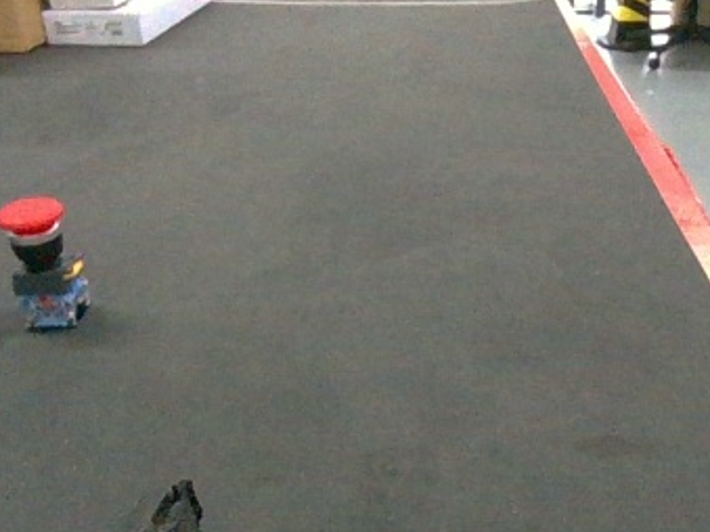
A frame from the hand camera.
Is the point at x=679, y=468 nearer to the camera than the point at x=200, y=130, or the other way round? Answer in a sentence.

Of the point at x=200, y=130 and the point at x=679, y=468, the shallower in depth is the point at x=679, y=468.

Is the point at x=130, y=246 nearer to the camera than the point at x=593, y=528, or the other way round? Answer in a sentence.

Of the point at x=593, y=528 and the point at x=130, y=246, the shallower in depth is the point at x=593, y=528.

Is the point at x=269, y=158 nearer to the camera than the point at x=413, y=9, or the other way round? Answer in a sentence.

Of the point at x=413, y=9 and the point at x=269, y=158, the shallower in depth is the point at x=269, y=158.

